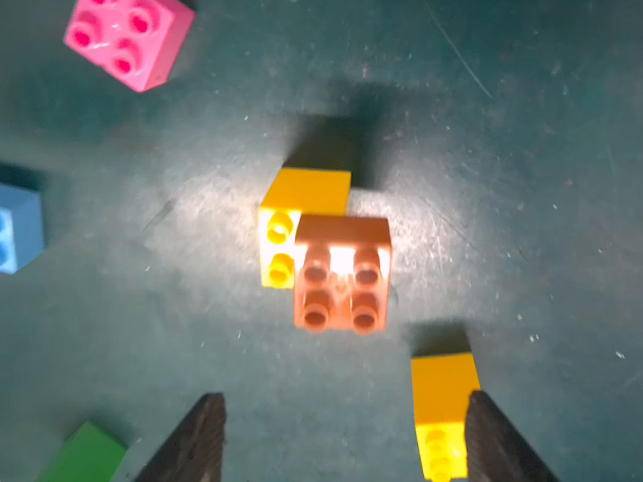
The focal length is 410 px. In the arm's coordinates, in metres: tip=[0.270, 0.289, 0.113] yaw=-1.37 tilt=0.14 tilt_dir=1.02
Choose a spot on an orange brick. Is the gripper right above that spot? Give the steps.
Orange brick: at (342, 246)
Going straight down, the gripper lands at: (348, 296)
Gap right in the image: about -0.003 m
Gap up in the image: about 0.017 m
Image right, in the arm's axes = (cos(yaw), sin(yaw)) = (cos(-1.37), sin(-1.37)) = (0.199, -0.980)
Image up, in the arm's axes = (-sin(yaw), cos(yaw)) = (0.980, 0.199)
Move = gap right * image right + gap up * image up = -0.003 * (0.199, -0.980) + 0.017 * (0.980, 0.199) = (0.016, 0.006) m
Goal = tip + move = (0.270, 0.289) + (0.016, 0.006) = (0.286, 0.295) m
Length of the move = sqrt(0.016^2 + 0.006^2) = 0.017 m
Lined up (within 0.02 m)? 0.017 < 0.02, so yes
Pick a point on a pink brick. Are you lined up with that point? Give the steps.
Pink brick: at (129, 21)
Going straight down, the gripper lands at: (348, 296)
Gap right in the image: about -0.082 m
Gap up in the image: about 0.079 m
Image right, in the arm's axes = (cos(yaw), sin(yaw)) = (cos(-1.37), sin(-1.37)) = (0.199, -0.980)
Image up, in the arm's axes = (-sin(yaw), cos(yaw)) = (0.980, 0.199)
Move = gap right * image right + gap up * image up = -0.082 * (0.199, -0.980) + 0.079 * (0.980, 0.199) = (0.061, 0.096) m
Goal = tip + move = (0.270, 0.289) + (0.061, 0.096) = (0.331, 0.385) m
Length of the move = sqrt(0.061^2 + 0.096^2) = 0.114 m
Lined up (within 0.02 m)? 0.114 >= 0.02, so no
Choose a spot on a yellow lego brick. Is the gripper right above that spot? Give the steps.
Yellow lego brick: at (443, 376)
Going straight down, the gripper lands at: (348, 296)
Gap right in the image: about 0.045 m
Gap up in the image: about -0.075 m
Image right, in the arm's axes = (cos(yaw), sin(yaw)) = (cos(-1.37), sin(-1.37)) = (0.199, -0.980)
Image up, in the arm's axes = (-sin(yaw), cos(yaw)) = (0.980, 0.199)
Move = gap right * image right + gap up * image up = 0.045 * (0.199, -0.980) + (-0.075) * (0.980, 0.199) = (-0.065, -0.059) m
Goal = tip + move = (0.270, 0.289) + (-0.065, -0.059) = (0.205, 0.230) m
Length of the move = sqrt((-0.065)^2 + (-0.059)^2) = 0.088 m
Lined up (within 0.02 m)? 0.088 >= 0.02, so no
